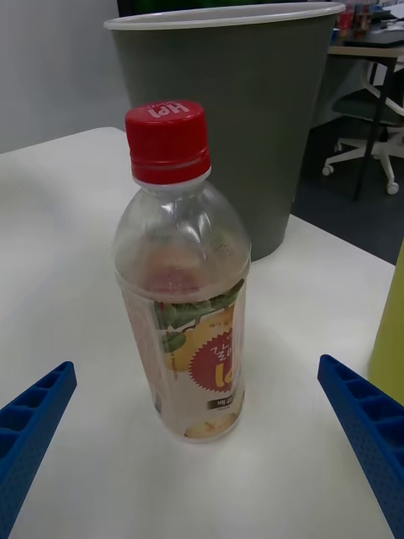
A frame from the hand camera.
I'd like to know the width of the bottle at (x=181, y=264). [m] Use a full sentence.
The width across the bottle at (x=181, y=264) works out to 0.06 metres.

